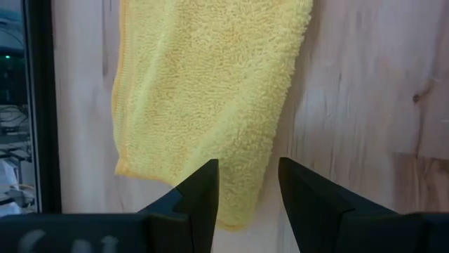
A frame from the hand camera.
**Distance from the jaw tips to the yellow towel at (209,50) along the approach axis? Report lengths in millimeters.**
46 millimetres

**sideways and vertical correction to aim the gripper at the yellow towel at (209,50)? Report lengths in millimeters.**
left by 20 millimetres / up by 53 millimetres

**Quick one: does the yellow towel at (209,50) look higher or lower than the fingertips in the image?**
higher

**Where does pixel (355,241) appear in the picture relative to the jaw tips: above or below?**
below

